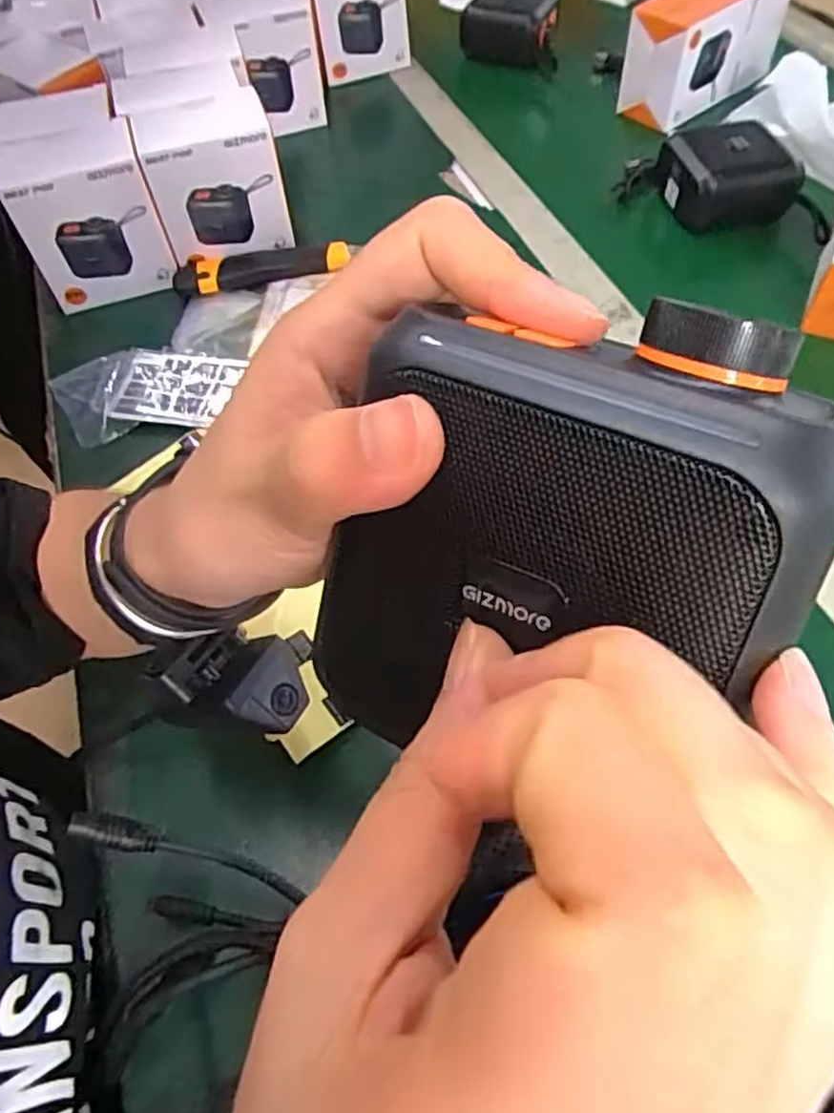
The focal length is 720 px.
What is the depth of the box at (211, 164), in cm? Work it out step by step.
Edges: (191, 103), (228, 255)
Actual size ≈ 12.7 cm
Apparent size = √((228 − 191)² + (255 − 103)²) = 156 px
Depth = focal length × actual size / apparent size = 720 × 12.7 / 156 = 58.6 cm
